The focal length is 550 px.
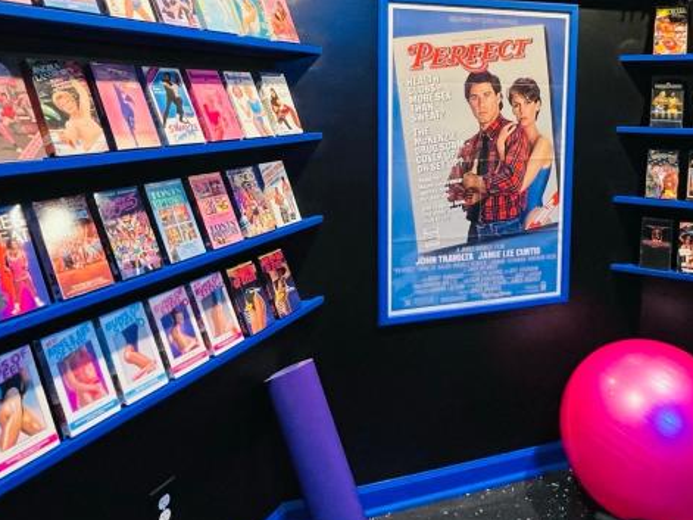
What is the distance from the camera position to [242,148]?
2061 millimetres

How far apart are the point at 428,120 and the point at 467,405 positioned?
147 cm

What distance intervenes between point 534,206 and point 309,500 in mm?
1620

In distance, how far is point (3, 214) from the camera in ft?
5.06

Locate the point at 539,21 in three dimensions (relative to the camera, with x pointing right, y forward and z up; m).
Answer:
(0.94, 2.44, 1.16)

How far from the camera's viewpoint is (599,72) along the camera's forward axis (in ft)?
8.63

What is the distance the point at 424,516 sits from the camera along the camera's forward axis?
2871mm

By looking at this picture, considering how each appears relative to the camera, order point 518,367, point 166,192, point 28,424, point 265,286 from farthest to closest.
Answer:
point 518,367, point 265,286, point 166,192, point 28,424

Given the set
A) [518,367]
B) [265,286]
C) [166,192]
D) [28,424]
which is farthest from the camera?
[518,367]

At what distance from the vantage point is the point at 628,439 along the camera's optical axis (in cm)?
223

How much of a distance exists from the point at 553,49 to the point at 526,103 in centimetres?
31

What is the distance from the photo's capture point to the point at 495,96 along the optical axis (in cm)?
251

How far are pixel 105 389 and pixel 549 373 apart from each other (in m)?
2.16

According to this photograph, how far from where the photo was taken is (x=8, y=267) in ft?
5.03

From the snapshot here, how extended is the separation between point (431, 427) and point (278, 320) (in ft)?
3.46

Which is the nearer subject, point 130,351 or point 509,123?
point 130,351

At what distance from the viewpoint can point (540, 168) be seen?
8.75 feet

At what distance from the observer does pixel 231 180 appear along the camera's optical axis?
7.19 feet

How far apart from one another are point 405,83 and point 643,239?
157 cm

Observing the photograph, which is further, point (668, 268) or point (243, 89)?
point (668, 268)

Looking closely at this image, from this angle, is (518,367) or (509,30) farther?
(518,367)

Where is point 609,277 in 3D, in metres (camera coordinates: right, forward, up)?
(1.45, 2.95, -0.08)

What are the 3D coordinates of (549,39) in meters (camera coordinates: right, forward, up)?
(1.01, 2.48, 1.09)
